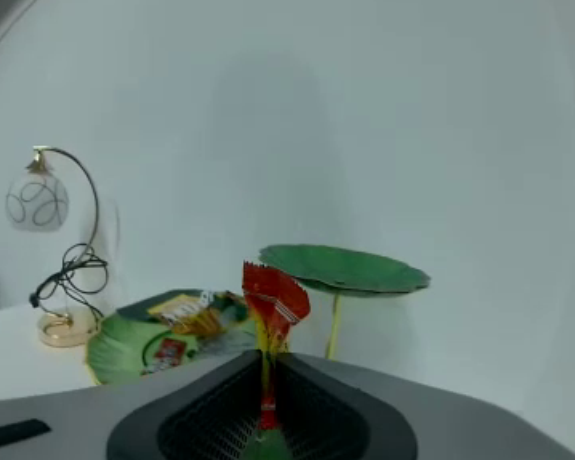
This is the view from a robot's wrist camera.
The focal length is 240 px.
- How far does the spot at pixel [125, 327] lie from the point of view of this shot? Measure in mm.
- about 215 mm
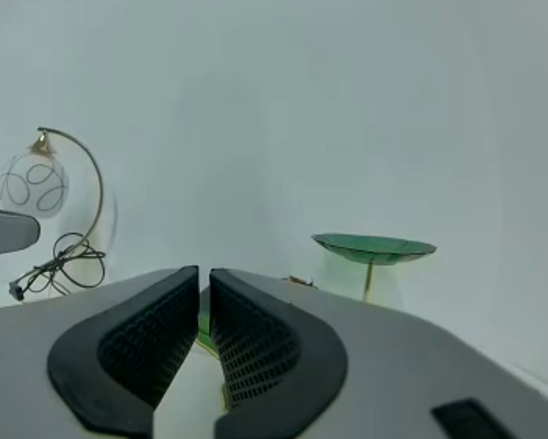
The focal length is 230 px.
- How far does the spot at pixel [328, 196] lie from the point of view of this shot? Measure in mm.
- about 467 mm
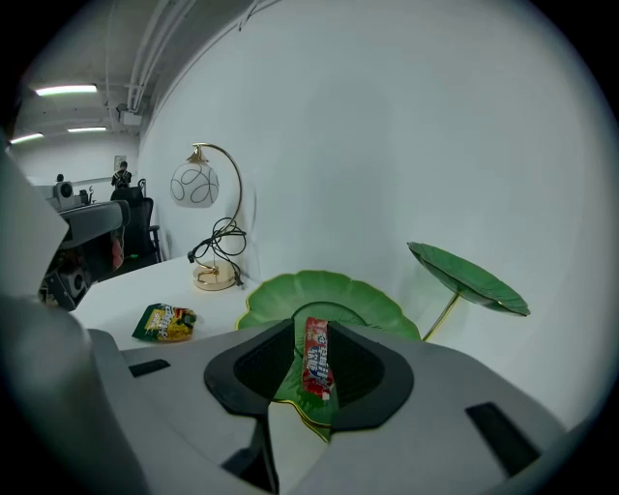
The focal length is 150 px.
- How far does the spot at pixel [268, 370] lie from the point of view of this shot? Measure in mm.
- about 70 mm
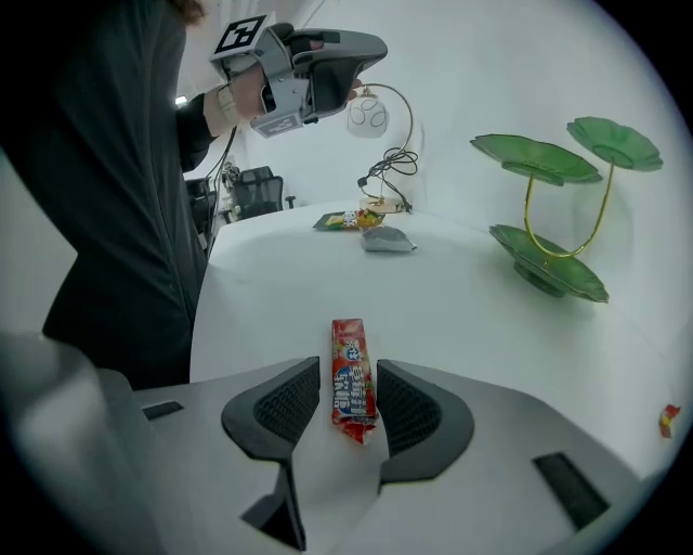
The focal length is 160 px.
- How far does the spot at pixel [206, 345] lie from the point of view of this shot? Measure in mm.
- about 136 mm
